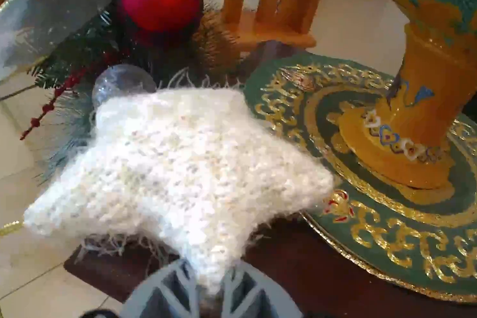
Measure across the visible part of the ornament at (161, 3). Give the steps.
Physical size ≈ 7.2 cm
Edges: (118, 3), (202, 3)
Size in the image = 202 − 118 = 84 px
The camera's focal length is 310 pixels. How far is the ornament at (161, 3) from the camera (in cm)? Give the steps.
Depth = focal length × physical size ÷ size in the image = 310 × 7.2 ÷ 84 = 26.6 cm
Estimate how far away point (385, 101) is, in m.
0.211
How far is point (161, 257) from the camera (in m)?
0.141
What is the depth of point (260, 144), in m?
0.131
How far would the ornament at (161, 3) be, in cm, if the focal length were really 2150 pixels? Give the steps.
Depth = focal length × physical size ÷ size in the image = 2150 × 7.2 ÷ 84 = 184.3 cm
